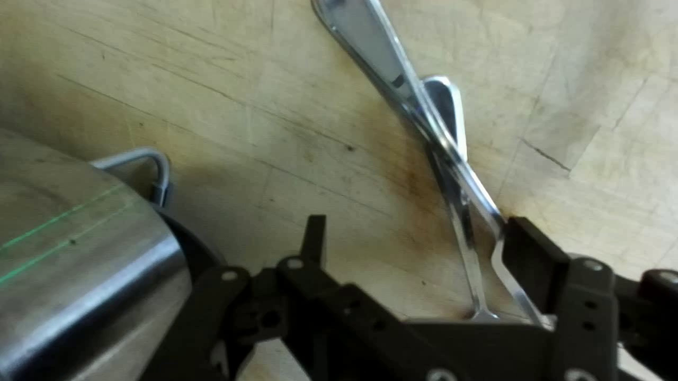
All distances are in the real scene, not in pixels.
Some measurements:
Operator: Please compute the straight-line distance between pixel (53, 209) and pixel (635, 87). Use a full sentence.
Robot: A string stretched from pixel (53, 209) to pixel (635, 87) would measure 7.8 inches.
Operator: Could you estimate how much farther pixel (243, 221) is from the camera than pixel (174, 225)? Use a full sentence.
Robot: Behind pixel (174, 225), at a greater camera distance, sits pixel (243, 221), by 2.0 inches.
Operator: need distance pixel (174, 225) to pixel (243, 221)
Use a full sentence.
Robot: The direct distance between pixel (174, 225) and pixel (243, 221) works out to 2.1 inches.
